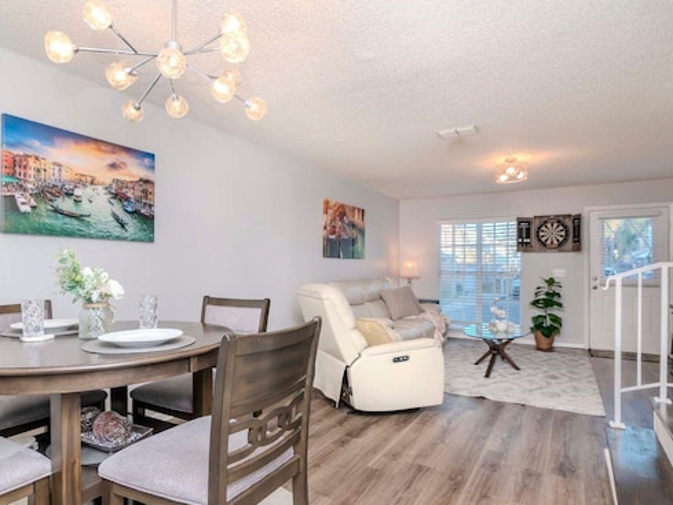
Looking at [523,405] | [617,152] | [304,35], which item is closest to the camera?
[304,35]

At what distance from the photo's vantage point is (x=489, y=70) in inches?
102

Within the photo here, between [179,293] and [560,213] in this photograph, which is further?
[560,213]

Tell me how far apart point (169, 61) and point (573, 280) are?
6.46m

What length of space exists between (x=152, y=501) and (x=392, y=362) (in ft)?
7.81

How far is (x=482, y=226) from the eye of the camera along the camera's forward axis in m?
7.03

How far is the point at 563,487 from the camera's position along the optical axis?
2.32m

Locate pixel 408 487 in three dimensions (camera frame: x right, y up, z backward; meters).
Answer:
(0.37, -1.24, -2.24)

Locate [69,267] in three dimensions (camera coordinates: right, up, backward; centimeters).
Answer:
(-100, -6, -150)

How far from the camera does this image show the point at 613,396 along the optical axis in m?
3.98

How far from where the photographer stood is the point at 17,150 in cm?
214

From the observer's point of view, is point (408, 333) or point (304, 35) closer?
point (304, 35)

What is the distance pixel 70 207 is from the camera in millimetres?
2371

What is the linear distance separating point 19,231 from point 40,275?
0.89 ft

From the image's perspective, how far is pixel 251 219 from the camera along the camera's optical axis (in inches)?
153

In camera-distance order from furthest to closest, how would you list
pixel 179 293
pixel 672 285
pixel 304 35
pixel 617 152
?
pixel 672 285
pixel 617 152
pixel 179 293
pixel 304 35

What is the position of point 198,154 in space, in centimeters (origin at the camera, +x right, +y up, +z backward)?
(-111, 78, -331)

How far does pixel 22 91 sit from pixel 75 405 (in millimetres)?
1925

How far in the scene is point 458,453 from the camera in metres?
2.70

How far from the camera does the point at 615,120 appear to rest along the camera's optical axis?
3534 millimetres

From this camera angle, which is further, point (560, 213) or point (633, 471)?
point (560, 213)

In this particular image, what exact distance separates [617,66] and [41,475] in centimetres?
331

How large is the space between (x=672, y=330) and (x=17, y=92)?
22.1 ft
